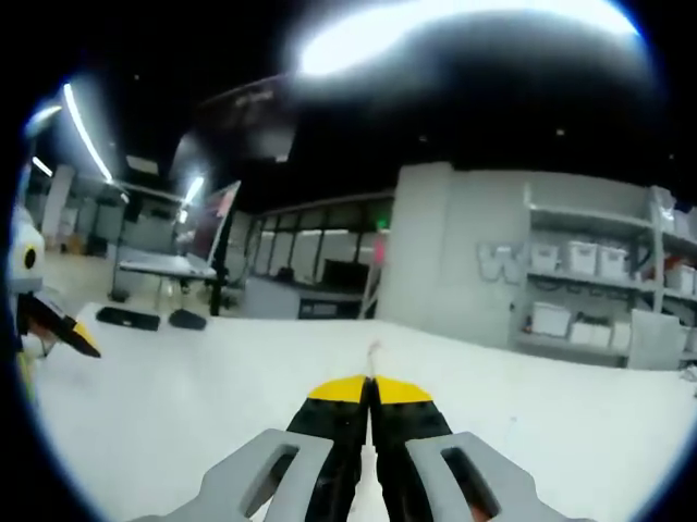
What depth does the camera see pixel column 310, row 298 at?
2.21 m
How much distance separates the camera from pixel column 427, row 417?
0.07 m
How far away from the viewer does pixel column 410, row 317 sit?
2.57 m
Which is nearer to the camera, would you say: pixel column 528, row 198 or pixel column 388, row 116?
pixel column 528, row 198
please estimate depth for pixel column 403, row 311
2.61 m
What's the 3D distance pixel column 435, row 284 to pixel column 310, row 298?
1.34 m
